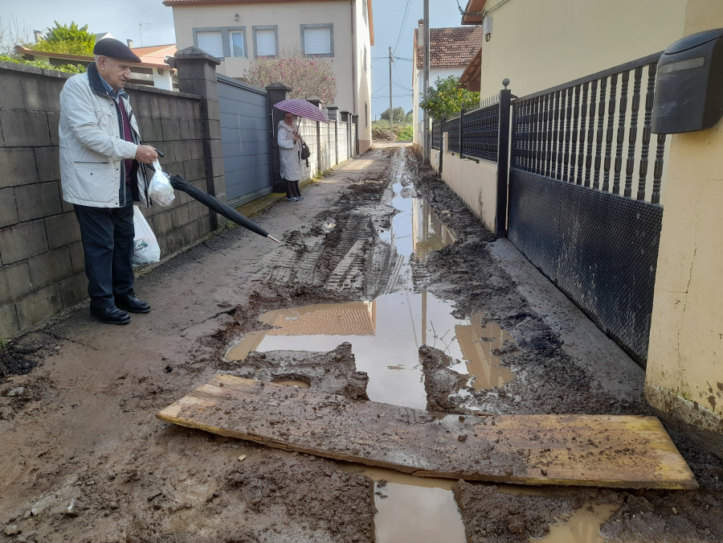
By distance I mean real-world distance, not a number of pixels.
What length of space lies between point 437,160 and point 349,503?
596 inches

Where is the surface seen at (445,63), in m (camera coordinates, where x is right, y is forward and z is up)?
(4.81, 30.64, 11.93)

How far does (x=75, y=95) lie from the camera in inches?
135

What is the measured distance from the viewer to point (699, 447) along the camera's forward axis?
7.82 feet

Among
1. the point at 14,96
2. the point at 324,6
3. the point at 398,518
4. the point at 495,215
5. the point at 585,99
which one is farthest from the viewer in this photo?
the point at 324,6

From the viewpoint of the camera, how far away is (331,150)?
58.0 ft

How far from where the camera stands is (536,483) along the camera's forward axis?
2.22 m

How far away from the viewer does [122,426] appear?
273cm

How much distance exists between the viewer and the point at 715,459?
2297 millimetres

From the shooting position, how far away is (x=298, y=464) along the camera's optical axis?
2355 mm

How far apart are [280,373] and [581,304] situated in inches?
92.2

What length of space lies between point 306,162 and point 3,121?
9.18m

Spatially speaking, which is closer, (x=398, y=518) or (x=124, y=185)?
(x=398, y=518)

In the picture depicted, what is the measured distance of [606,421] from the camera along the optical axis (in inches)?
101

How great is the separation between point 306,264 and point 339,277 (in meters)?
0.60

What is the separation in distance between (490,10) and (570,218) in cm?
1017

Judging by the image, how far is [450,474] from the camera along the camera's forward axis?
2.29m

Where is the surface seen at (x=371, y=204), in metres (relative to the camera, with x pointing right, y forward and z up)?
(0.20, 10.39, 1.30)

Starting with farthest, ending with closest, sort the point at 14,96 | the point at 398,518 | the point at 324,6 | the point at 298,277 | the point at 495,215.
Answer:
the point at 324,6 → the point at 495,215 → the point at 298,277 → the point at 14,96 → the point at 398,518

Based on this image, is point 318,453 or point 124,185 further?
point 124,185

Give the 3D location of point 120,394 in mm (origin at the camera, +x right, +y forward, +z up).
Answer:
(-1365, 3033, -698)

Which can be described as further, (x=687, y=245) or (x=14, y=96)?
(x=14, y=96)

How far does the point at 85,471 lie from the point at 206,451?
1.67ft
